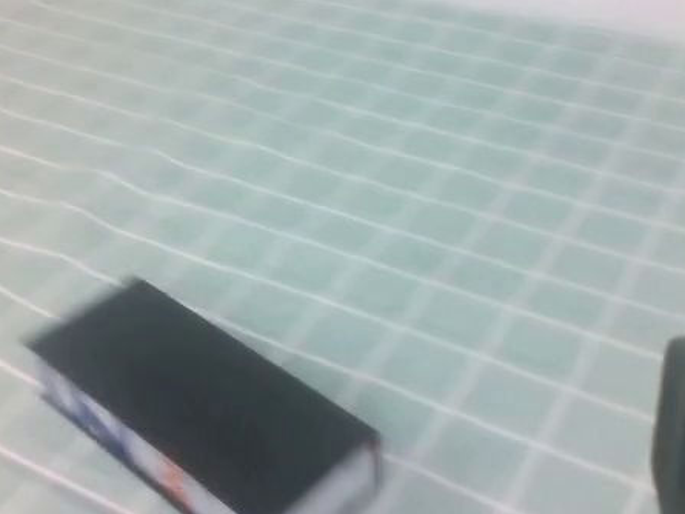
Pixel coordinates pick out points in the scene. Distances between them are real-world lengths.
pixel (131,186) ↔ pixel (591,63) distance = 35.9 cm.
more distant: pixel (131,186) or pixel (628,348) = Pixel (131,186).
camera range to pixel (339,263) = 55.5 cm.
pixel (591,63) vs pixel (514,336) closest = Pixel (514,336).
